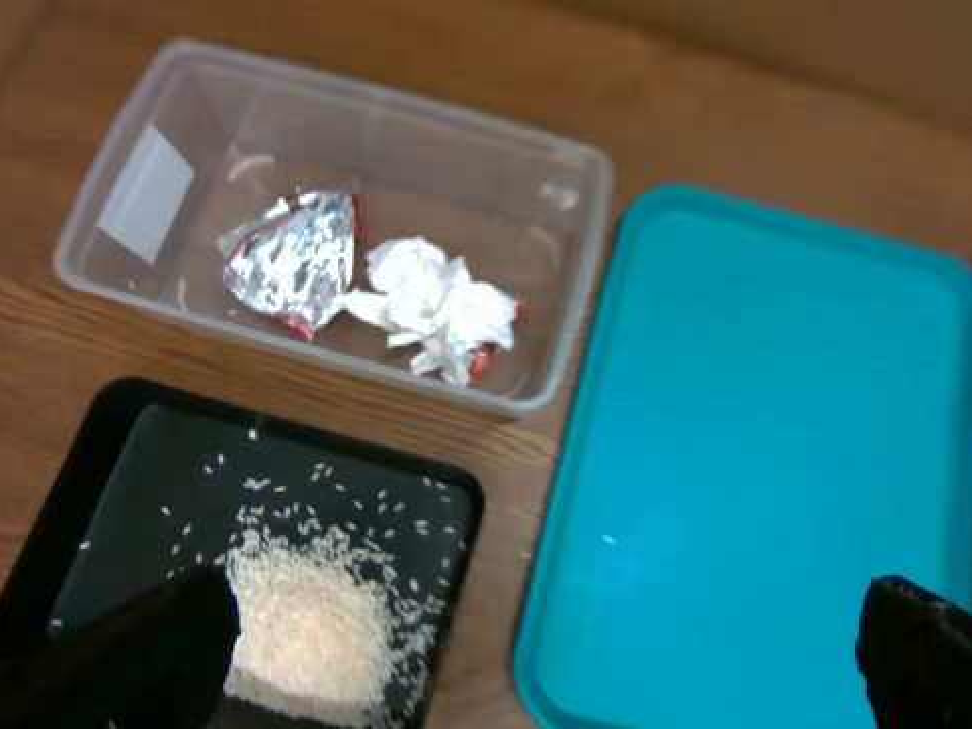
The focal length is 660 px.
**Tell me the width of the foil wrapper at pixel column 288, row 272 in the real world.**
8.5 cm

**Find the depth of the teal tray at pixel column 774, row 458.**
49.0 cm

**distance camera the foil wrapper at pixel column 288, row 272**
47.2 cm

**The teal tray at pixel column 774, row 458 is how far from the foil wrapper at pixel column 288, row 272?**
38.1 cm

